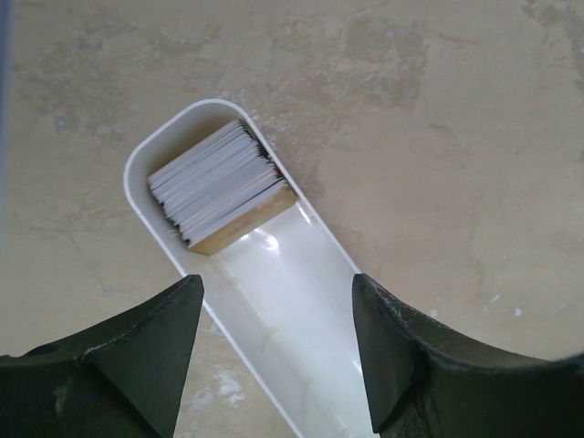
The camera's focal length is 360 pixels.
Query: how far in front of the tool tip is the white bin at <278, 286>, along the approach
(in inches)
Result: 3.5 inches.
